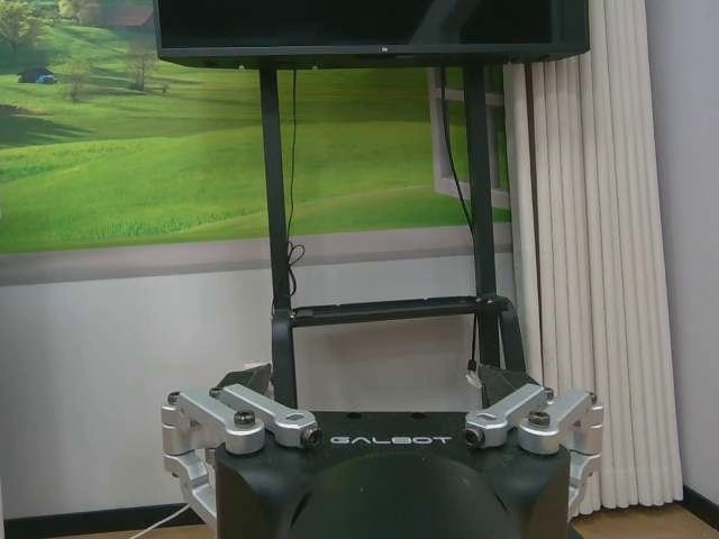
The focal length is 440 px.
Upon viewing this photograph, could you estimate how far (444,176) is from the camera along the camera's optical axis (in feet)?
4.005

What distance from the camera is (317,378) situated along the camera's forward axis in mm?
1221

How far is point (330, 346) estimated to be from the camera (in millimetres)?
1219

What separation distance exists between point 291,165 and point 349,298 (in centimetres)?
39.6

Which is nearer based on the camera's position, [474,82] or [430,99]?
[474,82]

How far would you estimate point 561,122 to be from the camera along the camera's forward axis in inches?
43.08

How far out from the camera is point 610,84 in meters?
1.095

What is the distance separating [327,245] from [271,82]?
1.418 ft

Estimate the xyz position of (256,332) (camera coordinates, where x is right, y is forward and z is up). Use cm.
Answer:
(-26.7, 120.6, -16.3)

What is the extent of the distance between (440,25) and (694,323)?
0.941 metres

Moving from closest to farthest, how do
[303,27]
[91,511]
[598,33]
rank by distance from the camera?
[303,27], [598,33], [91,511]

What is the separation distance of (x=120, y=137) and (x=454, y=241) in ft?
3.109

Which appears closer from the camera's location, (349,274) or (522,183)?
(522,183)

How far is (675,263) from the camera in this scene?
3.641ft

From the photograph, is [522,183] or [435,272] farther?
[435,272]

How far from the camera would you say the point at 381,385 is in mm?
1231

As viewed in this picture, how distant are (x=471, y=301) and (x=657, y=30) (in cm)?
85.2

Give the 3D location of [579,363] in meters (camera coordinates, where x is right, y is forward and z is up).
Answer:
(0.568, 1.103, -0.227)

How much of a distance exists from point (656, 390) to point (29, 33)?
1871mm

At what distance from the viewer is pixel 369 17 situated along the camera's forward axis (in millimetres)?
952

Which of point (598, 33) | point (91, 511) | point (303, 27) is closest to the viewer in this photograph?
point (303, 27)

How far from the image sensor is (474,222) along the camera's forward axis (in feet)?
3.691

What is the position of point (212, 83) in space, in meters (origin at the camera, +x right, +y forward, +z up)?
(-0.380, 1.177, 0.513)
